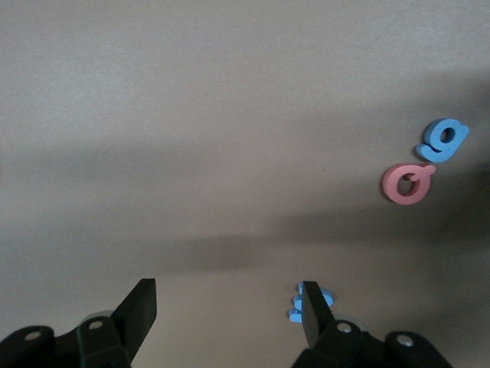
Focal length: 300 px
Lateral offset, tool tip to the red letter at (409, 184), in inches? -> 5.5 inches right, more or less.
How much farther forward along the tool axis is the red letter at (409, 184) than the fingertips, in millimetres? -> 77 millimetres ahead.
